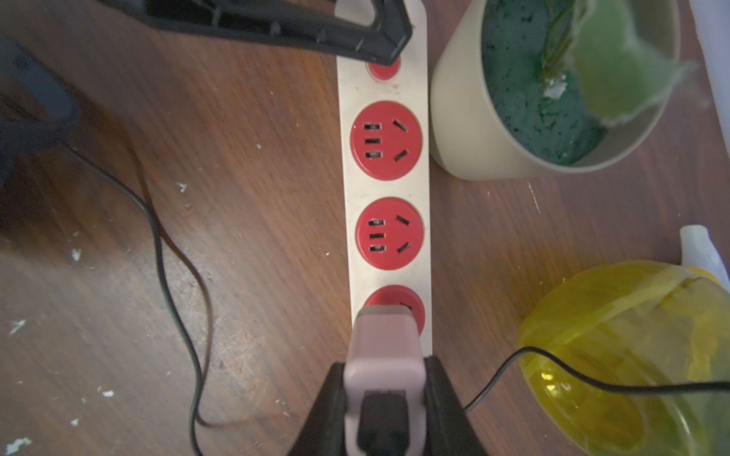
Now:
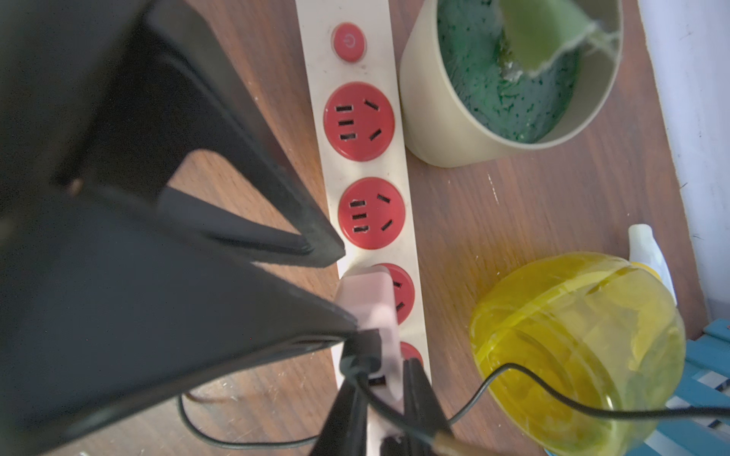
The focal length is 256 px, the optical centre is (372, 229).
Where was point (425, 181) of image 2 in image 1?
[464, 193]
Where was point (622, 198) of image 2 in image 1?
[672, 198]
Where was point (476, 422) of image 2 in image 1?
[520, 431]
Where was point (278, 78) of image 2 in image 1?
[317, 102]
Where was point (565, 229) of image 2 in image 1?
[611, 234]
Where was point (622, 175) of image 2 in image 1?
[671, 174]
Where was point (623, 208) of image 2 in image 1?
[674, 209]
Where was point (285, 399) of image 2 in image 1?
hidden
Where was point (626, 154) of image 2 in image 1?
[676, 152]
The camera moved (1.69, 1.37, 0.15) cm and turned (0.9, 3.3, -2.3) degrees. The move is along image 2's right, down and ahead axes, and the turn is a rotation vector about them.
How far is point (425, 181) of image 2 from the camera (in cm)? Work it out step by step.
In image 1: (464, 193)
Lens distortion: small
Without the rotation = (464, 193) rotated by (-0.9, -3.3, 2.3) degrees = (449, 201)
Disparity in x = 449 − 425 = 24 px
Pixels from centre = 449 − 372 = 77 px
Depth = (focal length × move right − pixels from centre × move ahead) / disparity = (256 × 1.69 − 77 × 0.15) / 24 = (432.64 − 11.55) / 24 = 421.09 / 24 = 17.5 cm
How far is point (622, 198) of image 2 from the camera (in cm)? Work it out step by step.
In image 1: (672, 198)
Lens distortion: small
Without the rotation = (672, 198) rotated by (-0.9, -3.3, 2.3) degrees = (640, 215)
Disparity in x = 640 − 622 = 18 px
Pixels from centre = 640 − 372 = 268 px
Depth = (focal length × move right − pixels from centre × move ahead) / disparity = (256 × 1.69 − 268 × 0.15) / 18 = (432.64 − 40.2) / 18 = 392.44 / 18 = 21.8 cm
